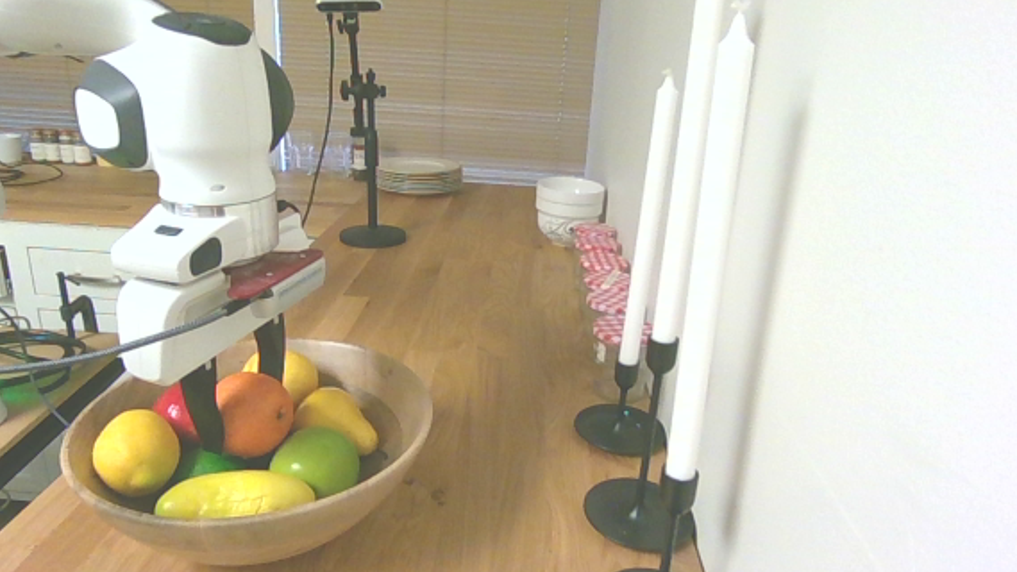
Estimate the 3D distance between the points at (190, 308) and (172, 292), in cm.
3.5
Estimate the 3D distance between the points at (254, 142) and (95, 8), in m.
0.284
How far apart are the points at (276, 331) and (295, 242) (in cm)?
8.4
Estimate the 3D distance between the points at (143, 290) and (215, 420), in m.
0.142
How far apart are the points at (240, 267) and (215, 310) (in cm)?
3.8
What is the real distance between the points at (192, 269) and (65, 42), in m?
0.335
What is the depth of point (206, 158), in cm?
50.5
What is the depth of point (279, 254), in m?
0.617
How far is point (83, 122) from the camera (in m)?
0.553
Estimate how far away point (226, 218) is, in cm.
51.9
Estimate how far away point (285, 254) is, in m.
0.624
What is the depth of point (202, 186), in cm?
51.2
